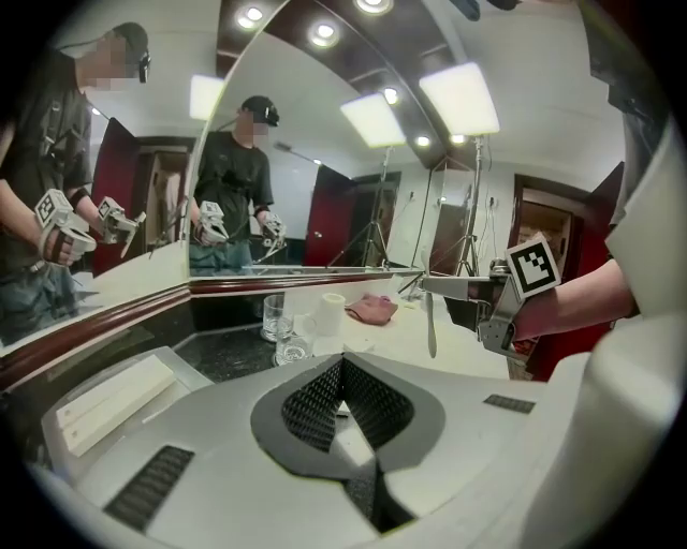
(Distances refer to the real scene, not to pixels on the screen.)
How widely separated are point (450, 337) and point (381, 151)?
2.008 metres

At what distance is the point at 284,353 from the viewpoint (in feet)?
0.898

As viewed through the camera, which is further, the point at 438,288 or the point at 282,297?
the point at 282,297

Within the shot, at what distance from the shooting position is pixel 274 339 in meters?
0.355

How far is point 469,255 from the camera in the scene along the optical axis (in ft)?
2.357

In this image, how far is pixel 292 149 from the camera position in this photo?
182.7 cm

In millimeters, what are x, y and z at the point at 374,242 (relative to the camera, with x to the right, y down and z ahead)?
(253, -206, 1137)

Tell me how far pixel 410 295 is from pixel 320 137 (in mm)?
1879

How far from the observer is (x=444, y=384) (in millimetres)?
55

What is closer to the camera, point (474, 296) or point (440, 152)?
point (474, 296)

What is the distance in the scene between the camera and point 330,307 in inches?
16.20

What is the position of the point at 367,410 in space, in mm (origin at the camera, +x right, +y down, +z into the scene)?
(16, 77, 72)

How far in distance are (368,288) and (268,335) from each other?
1.536 ft

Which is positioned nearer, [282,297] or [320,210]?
[282,297]

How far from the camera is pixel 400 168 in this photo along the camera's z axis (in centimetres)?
168.3

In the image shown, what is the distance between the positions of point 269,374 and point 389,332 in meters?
0.487

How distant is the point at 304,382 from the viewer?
68 millimetres

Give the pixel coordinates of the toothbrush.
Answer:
(429, 323)
